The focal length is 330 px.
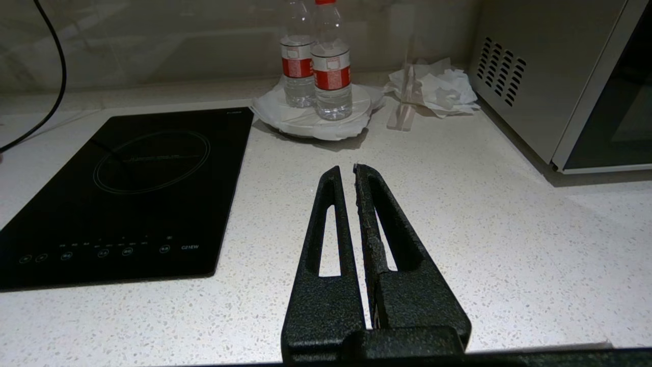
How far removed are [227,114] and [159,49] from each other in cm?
20.0

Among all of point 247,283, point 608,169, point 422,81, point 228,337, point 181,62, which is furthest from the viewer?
point 181,62

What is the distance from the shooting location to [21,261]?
40.0cm

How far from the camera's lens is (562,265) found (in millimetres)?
368

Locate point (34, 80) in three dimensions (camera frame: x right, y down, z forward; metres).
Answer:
(-0.638, -0.231, 0.710)

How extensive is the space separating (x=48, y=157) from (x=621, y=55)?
2.862 ft

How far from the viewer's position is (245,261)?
0.39 m

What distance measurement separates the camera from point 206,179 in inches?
20.17

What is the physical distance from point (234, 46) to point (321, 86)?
262 millimetres

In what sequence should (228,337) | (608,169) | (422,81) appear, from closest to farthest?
(228,337), (608,169), (422,81)

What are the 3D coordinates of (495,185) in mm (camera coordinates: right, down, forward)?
(249, -1, 479)

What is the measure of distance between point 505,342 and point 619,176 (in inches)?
14.23

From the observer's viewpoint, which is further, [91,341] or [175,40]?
[175,40]

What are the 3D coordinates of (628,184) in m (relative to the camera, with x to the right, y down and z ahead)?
(0.439, -0.002, 0.469)

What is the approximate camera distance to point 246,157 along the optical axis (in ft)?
1.85

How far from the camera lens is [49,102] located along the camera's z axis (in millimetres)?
732

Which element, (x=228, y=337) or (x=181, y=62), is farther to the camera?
(x=181, y=62)

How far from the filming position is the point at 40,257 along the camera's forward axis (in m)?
0.40

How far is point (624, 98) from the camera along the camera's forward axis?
1.276 ft

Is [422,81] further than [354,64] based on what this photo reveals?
No

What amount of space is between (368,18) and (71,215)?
625 mm

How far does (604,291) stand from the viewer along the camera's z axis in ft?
1.12

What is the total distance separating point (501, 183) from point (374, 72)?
39.0 centimetres
